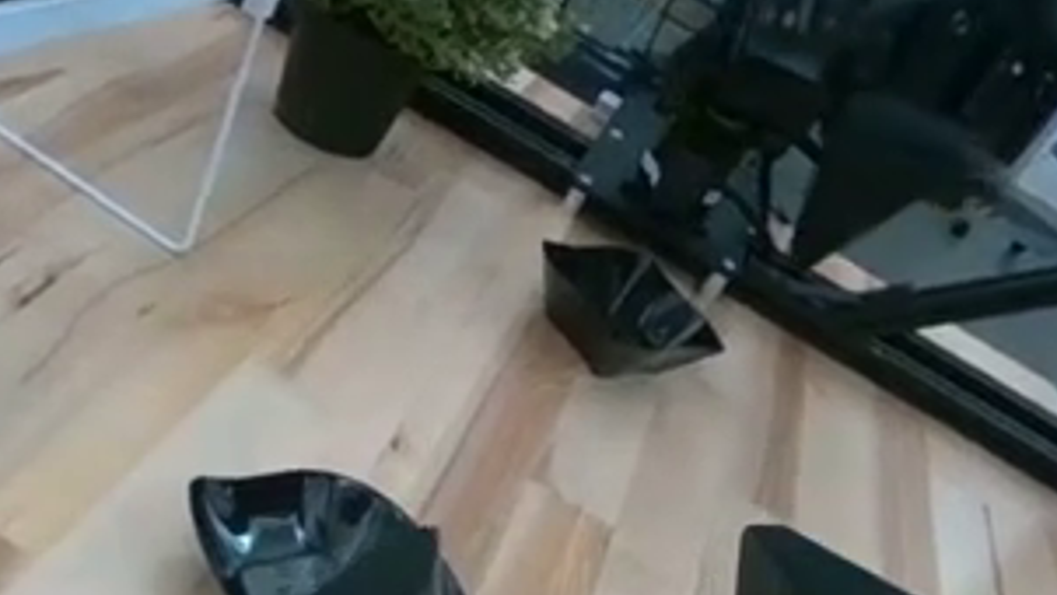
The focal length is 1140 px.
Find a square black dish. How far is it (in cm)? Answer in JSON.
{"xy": [631, 323], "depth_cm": 59.8}
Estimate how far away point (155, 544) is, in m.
0.384
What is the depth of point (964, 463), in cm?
71.7
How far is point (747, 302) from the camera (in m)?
0.749
